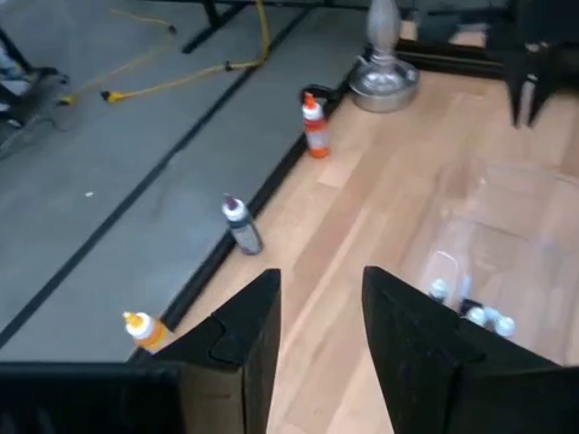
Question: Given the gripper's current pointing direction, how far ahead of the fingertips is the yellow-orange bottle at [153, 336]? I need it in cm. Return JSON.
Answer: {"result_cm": 28.0}

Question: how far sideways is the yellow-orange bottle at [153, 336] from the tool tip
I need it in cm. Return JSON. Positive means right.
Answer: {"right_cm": -16.6}

